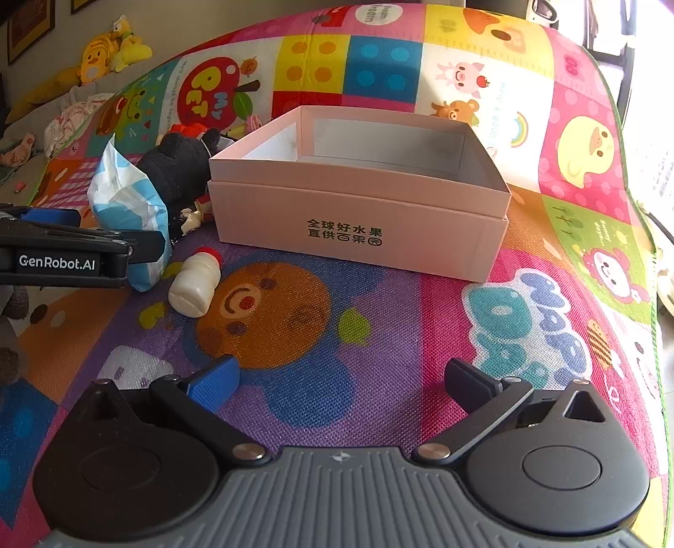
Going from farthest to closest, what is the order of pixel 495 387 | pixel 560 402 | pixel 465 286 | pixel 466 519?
pixel 465 286 > pixel 495 387 > pixel 560 402 > pixel 466 519

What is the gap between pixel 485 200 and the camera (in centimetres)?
16.5

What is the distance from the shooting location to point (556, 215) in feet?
1.15

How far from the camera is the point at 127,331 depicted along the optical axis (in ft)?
0.54

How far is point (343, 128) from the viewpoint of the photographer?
337 millimetres

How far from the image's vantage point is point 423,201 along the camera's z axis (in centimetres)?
17.5

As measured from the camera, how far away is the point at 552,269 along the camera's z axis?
22.2 cm

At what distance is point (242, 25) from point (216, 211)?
124.5cm

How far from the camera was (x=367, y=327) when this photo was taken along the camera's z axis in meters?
0.18

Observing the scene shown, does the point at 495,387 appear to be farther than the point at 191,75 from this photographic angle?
No

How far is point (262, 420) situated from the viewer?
13.4 centimetres

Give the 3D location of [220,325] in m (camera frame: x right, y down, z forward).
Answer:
(-0.071, 0.024, 0.174)

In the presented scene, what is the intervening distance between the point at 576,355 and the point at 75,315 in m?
0.35

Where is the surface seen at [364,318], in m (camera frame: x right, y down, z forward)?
(0.014, 0.019, 0.182)

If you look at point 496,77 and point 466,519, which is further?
point 496,77

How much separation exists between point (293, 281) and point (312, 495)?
0.17m

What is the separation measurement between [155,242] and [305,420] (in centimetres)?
12.7
